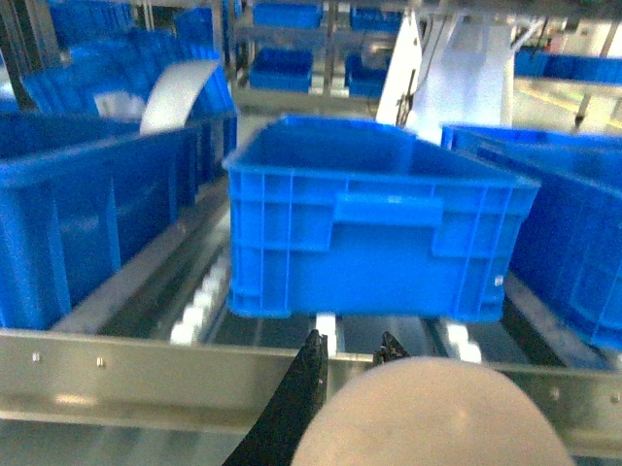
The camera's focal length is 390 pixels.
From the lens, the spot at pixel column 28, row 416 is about 37.1 centimeters away.
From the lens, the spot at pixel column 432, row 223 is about 38.1 centimeters away.
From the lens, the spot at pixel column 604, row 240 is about 40.2 centimeters away.
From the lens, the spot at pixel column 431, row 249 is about 40.6 centimeters away.
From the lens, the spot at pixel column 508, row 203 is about 39.1 centimeters away.
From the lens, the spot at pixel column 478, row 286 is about 43.0 centimeters away.
